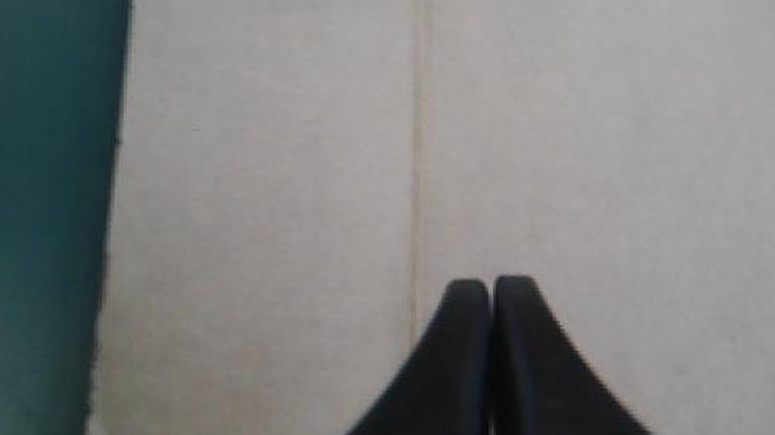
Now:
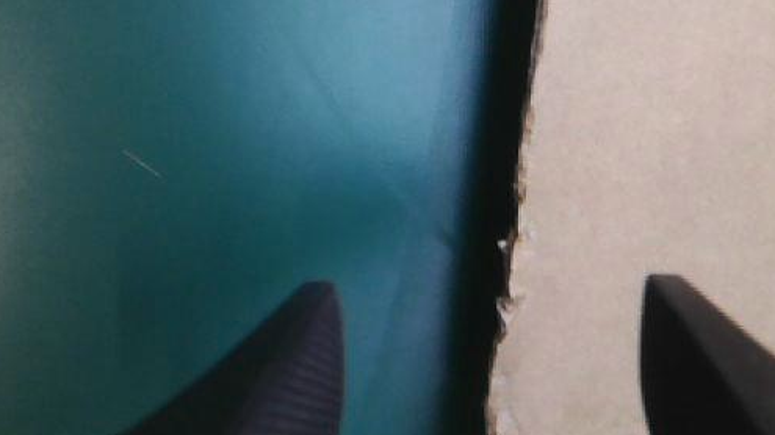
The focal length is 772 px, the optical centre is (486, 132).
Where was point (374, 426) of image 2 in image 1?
out of view
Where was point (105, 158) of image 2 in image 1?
out of view
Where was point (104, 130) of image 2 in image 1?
out of view
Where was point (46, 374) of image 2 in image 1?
out of view
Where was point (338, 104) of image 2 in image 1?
out of view
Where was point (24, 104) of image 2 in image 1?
out of view
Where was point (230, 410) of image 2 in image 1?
on the gripper
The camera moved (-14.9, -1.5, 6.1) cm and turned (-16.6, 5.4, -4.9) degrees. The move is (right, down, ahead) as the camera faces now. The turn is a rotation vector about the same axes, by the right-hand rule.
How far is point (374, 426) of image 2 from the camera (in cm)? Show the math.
Same point in image 1: out of view, so can't triangulate
Depth ≈ 18.4 cm
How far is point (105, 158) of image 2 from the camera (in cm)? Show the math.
Same point in image 1: out of view, so can't triangulate
Depth ≈ 15.4 cm
